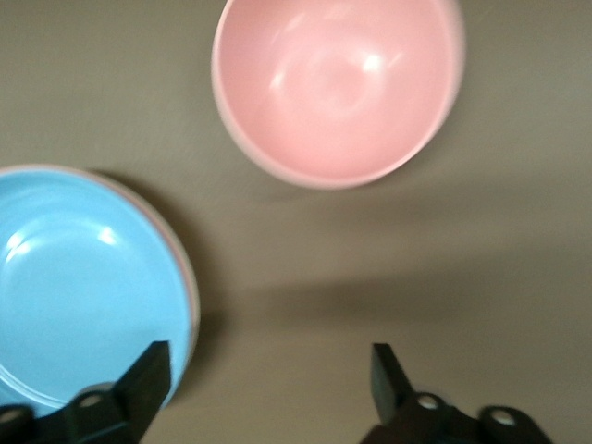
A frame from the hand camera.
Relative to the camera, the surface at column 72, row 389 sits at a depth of 11.2 in.
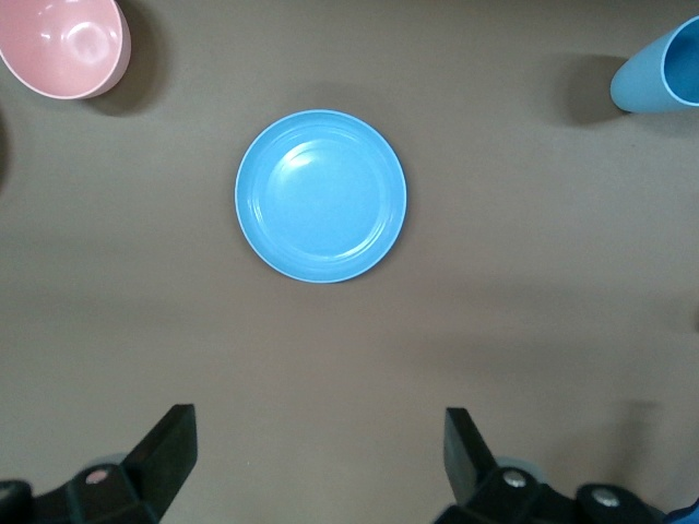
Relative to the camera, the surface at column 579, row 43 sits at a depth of 18.6 in.
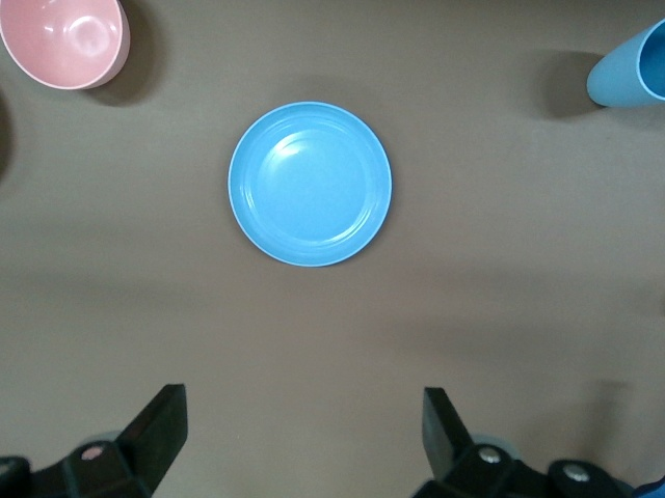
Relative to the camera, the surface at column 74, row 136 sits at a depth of 20.2 in.
